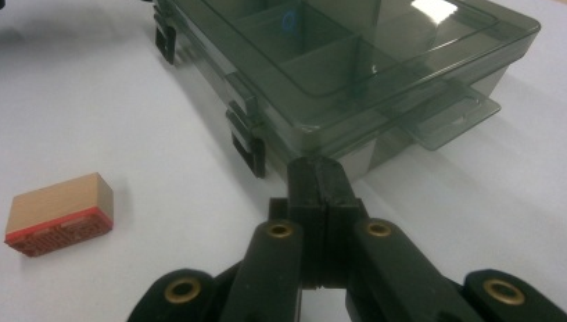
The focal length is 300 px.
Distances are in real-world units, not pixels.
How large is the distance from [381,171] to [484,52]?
0.223 feet

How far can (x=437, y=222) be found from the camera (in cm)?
13.3

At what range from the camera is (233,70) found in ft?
0.434

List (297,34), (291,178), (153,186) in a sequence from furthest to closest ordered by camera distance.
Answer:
(297,34)
(153,186)
(291,178)

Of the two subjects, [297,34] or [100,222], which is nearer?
[100,222]

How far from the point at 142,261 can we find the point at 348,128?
10.2 centimetres

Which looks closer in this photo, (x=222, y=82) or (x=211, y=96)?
(x=222, y=82)

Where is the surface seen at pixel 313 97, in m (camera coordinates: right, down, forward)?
(0.012, -0.025, 0.119)

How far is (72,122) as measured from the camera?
7.23 inches

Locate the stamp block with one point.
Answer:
[58,214]

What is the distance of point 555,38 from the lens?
0.212 meters

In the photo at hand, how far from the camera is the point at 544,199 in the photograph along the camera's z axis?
13.7cm

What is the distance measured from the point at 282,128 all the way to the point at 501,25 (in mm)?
123

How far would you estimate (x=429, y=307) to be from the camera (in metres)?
0.047

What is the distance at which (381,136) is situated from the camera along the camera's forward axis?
0.416 ft

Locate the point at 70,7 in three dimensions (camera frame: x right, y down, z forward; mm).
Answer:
(-198, -143, 280)

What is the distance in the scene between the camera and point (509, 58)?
0.451 ft

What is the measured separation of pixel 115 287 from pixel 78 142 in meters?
0.095
